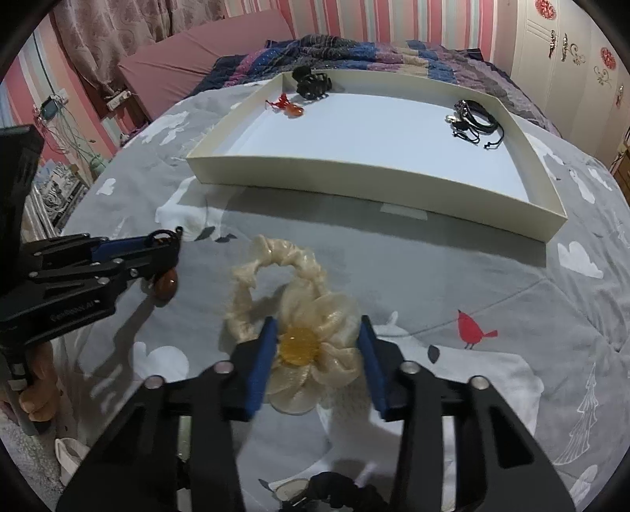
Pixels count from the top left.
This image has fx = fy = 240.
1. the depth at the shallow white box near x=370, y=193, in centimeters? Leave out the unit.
16.7
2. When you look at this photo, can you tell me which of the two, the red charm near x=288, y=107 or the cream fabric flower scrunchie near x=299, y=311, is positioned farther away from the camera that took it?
red charm
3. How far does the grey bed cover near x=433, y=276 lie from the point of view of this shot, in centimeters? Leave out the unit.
13.8
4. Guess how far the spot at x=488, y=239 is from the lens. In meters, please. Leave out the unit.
0.145
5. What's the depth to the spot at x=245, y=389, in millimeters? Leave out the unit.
67
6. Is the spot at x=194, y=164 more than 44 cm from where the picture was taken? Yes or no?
No.
